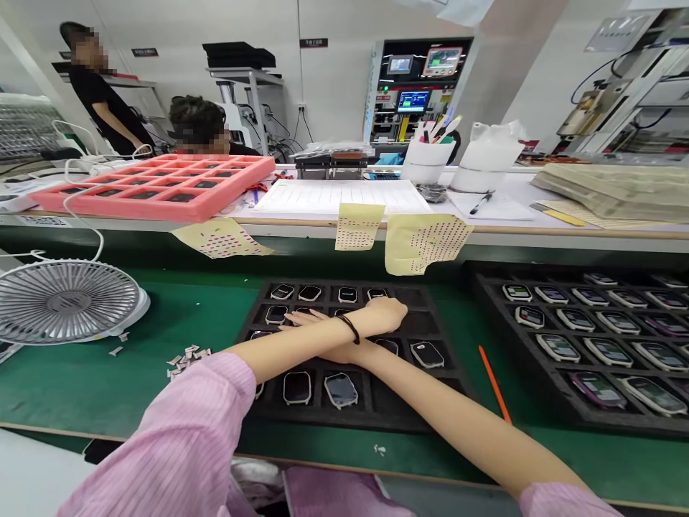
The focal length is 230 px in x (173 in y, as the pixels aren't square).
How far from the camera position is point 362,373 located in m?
0.342

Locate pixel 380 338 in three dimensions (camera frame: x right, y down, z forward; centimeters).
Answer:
(6.1, 18.4, 40.5)

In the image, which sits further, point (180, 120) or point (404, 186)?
point (180, 120)

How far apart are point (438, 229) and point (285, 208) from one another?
0.252 meters

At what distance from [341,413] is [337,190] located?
18.76 inches

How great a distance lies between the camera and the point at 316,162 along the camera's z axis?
1.683ft

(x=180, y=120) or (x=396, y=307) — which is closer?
(x=396, y=307)

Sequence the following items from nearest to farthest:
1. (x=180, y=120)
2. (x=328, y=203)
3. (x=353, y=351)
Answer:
(x=353, y=351) → (x=328, y=203) → (x=180, y=120)

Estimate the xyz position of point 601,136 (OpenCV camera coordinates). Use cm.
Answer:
(107.5, -68.3, 110.1)

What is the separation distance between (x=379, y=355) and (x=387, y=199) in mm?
343

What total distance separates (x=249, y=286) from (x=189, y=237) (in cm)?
18.9

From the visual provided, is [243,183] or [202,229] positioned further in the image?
[243,183]

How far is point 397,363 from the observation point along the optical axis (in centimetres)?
32.6

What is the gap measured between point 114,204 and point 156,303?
27.8 centimetres

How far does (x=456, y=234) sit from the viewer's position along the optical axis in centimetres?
38.0

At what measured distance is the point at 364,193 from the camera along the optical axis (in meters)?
0.453

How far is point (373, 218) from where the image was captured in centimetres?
35.2

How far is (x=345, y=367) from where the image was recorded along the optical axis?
345 mm

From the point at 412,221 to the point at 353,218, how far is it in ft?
0.288

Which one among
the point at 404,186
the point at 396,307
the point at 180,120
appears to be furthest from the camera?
the point at 180,120

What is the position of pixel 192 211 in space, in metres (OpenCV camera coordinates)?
(-0.225, -0.092, 0.315)

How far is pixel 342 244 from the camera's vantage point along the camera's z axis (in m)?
0.405

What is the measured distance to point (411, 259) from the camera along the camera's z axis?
0.435 m
